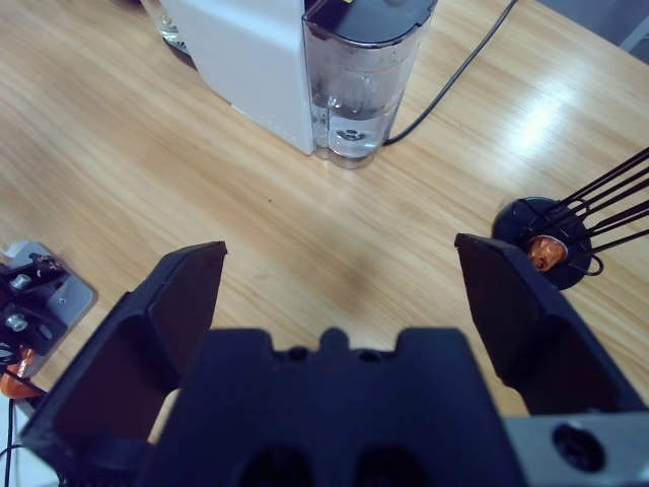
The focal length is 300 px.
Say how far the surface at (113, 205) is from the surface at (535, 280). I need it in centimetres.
41.7

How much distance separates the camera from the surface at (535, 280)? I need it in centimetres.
8.0

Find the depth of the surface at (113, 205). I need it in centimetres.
35.0

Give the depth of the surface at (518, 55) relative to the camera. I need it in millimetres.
412

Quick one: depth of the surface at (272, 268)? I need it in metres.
0.335

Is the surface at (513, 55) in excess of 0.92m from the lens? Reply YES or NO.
NO

